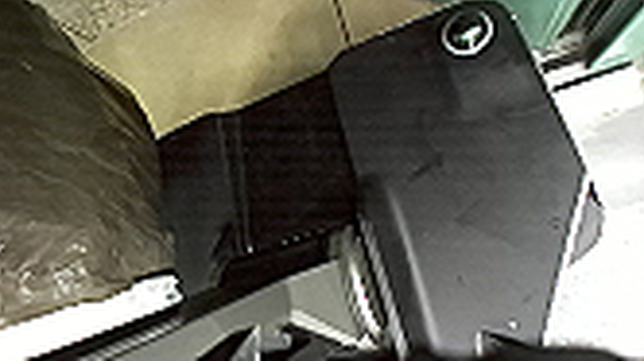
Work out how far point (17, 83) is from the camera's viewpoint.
30.5 centimetres, roughly.
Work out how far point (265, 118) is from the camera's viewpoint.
55.4 centimetres, roughly.
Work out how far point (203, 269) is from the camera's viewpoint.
51.6 centimetres, roughly.
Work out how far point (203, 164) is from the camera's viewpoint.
55.4 centimetres, roughly.
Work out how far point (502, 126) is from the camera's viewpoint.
39.0 centimetres, roughly.
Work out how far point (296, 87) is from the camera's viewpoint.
54.2 centimetres, roughly.
